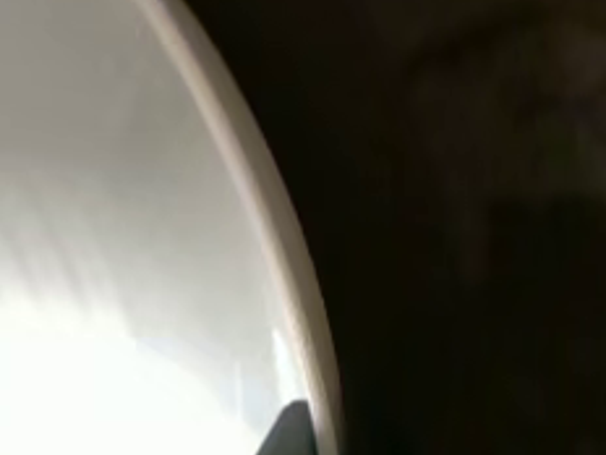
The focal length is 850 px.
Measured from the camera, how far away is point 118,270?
0.11m

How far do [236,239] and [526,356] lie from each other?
1.42 inches

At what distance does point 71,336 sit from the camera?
0.12 metres

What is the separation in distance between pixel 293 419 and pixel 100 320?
36 millimetres

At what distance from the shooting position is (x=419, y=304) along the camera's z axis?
0.10 metres

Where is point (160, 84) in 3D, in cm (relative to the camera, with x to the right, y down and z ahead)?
(-1.7, -1.7, 10.3)

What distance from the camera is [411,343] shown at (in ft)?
0.32

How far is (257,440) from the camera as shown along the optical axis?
0.11 metres

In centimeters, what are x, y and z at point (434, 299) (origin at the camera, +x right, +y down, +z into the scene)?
(1.5, 0.8, 9.5)

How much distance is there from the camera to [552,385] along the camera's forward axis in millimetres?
92

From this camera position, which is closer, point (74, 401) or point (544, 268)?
point (544, 268)

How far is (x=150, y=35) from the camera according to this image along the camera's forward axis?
0.335 feet

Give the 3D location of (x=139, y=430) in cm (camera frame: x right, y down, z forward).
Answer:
(-2.1, 2.6, 11.5)

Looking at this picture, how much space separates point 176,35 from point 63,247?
3.3 cm

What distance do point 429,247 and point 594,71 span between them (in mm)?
26

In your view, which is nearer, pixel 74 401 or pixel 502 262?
pixel 502 262

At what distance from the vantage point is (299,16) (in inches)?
3.69

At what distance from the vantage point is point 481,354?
0.309 feet

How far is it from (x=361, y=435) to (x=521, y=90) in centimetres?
3.8
